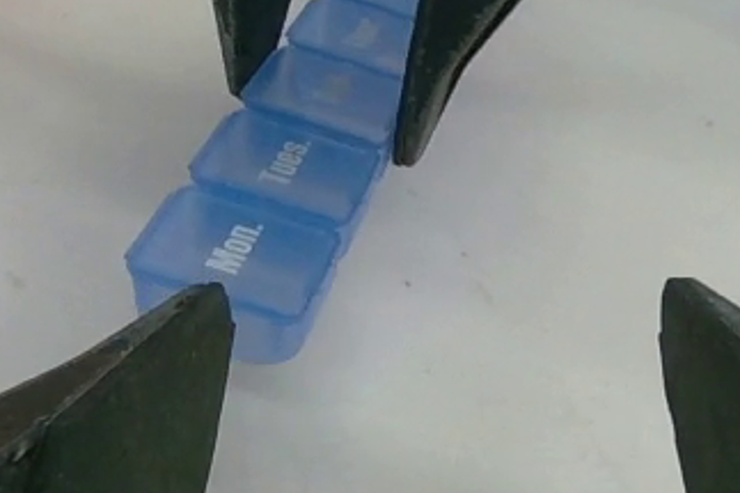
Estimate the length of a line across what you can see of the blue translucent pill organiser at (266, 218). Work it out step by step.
Real span ≈ 4.0 cm
Opposite edges: (241, 97), (384, 168)
Span in the image = √((384 - 241)² + (168 - 97)²) = 160 px
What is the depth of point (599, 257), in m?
0.277
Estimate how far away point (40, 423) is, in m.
0.088
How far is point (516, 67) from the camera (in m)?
0.333
